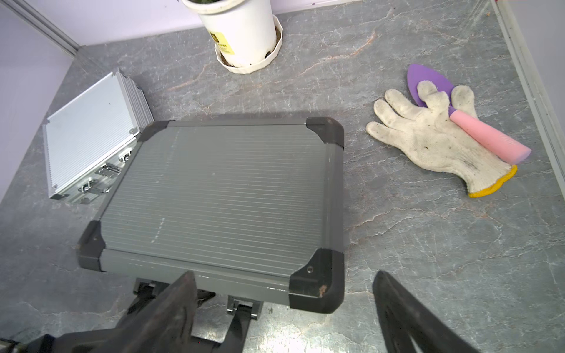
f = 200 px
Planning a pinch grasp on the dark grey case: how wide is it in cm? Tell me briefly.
21.6 centimeters or so.
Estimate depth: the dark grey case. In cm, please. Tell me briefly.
I'd say 25.1 centimeters.
